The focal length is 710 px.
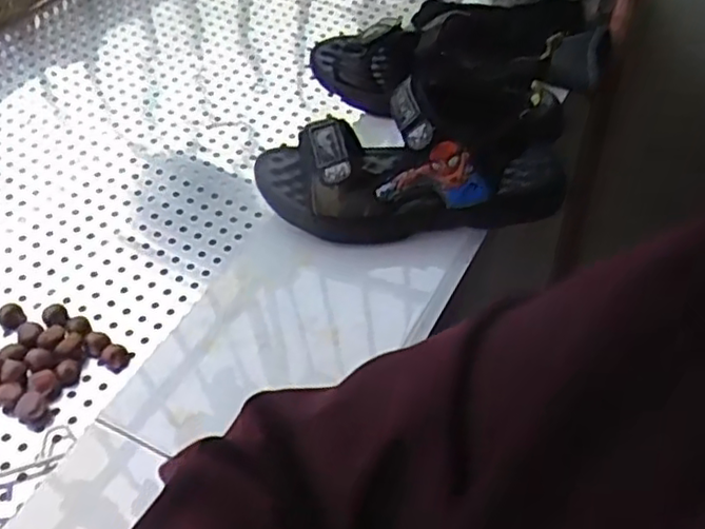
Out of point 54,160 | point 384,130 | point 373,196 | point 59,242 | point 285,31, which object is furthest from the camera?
point 285,31

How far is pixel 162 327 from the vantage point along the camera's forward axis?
0.630 m

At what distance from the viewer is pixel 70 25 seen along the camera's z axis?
3.080ft

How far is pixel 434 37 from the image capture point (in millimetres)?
527

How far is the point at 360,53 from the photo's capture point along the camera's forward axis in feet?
1.896

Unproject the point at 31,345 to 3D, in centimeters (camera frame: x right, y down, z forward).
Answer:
(-27.2, 6.8, 59.9)

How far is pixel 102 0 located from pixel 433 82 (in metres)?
0.657

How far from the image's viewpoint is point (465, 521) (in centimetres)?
20.6

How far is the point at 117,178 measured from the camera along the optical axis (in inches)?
29.54

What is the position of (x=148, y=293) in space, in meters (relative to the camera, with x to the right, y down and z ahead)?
(-0.189, 0.027, 0.655)

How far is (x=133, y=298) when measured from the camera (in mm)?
650

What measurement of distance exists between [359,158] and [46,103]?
46.7 cm

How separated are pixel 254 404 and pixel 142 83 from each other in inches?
26.38

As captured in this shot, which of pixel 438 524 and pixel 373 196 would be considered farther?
pixel 373 196

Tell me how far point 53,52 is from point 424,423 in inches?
32.82

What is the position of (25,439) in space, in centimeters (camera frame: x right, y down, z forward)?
(-25.5, 13.7, 55.2)

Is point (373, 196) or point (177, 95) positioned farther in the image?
point (177, 95)

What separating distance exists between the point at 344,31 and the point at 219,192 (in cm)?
35.3

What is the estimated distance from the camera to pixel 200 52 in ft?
2.961

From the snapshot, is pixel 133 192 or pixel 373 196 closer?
pixel 373 196

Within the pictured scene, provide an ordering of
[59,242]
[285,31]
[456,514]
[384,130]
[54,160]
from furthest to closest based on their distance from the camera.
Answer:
[285,31] → [54,160] → [59,242] → [384,130] → [456,514]

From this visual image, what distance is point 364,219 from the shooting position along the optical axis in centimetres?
48.5

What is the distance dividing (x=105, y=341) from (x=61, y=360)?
0.130ft
